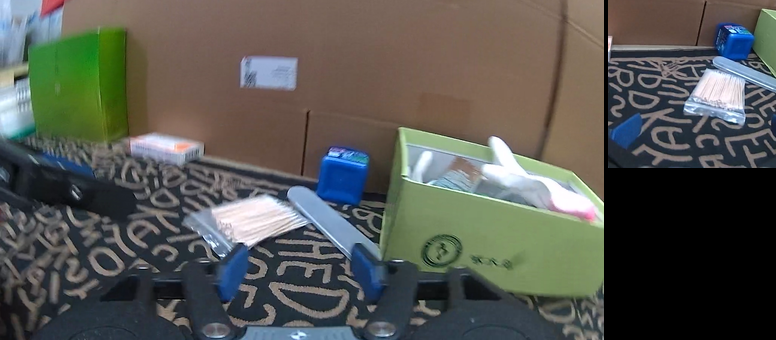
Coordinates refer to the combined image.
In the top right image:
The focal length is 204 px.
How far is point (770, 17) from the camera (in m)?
0.367
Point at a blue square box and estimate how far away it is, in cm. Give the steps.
Pixel: (734, 41)
Opposite edges: (716, 36), (751, 47)
Apparent size = sqrt((751 - 716)**2 + (47 - 36)**2) = 37 px
True size ~ 7.1 cm
Depth = focal length * true size / apparent size = 204 * 7.1 / 37 = 39.1 cm
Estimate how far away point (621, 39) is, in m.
0.346
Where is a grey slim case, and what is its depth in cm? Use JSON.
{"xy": [750, 75], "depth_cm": 32.8}
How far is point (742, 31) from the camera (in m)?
0.377
